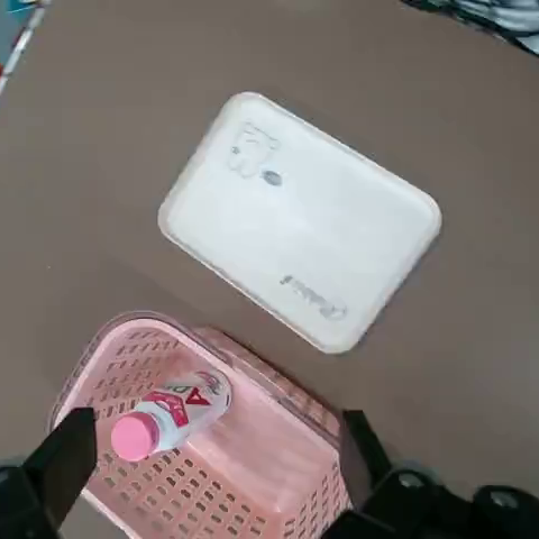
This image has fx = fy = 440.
(1) In this picture, how far from the camera is the pink basket at (x=252, y=494)?
Solution: Roughly 54.4 cm
(2) Which direction and how far sideways to align the fingertips with the pink basket at (x=252, y=494)?
Solution: 1.3 cm to the right
